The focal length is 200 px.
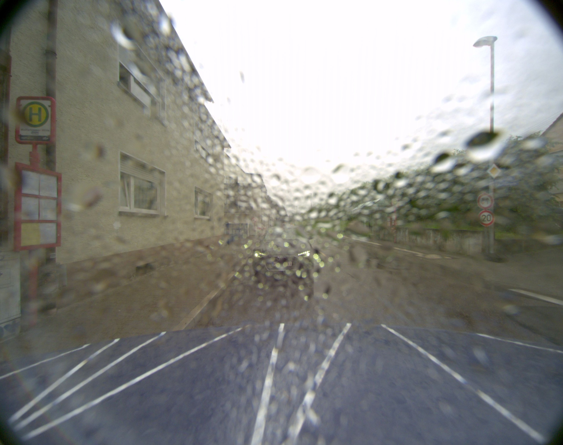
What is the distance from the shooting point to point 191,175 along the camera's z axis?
8045mm

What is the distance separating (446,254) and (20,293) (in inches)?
503

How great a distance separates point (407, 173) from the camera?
15.9 meters

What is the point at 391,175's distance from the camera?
55.6 ft

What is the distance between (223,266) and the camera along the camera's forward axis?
738 cm

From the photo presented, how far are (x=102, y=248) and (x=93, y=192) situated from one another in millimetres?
1135

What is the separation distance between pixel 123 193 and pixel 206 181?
510cm

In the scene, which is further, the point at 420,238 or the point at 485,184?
the point at 420,238

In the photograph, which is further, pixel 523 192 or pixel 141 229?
pixel 523 192

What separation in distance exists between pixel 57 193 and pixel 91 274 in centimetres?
162

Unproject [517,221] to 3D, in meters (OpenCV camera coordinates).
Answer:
(9.53, -0.11, 8.03)

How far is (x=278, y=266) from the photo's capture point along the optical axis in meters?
5.26

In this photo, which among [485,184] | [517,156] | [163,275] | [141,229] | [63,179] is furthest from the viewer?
[485,184]

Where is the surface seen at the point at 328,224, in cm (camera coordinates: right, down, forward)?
(804, -6, 3500)

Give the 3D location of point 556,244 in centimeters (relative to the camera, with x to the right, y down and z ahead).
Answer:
(1021, 74, 738)

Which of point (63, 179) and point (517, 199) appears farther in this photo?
point (517, 199)

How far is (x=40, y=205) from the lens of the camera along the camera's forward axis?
104 inches

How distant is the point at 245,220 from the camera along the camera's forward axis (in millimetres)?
28937

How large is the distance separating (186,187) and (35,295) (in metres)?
5.58

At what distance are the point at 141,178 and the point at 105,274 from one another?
2648mm

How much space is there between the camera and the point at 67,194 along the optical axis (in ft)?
11.1

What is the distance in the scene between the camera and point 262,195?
29347mm

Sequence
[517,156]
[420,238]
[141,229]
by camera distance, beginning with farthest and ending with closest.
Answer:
[420,238], [517,156], [141,229]
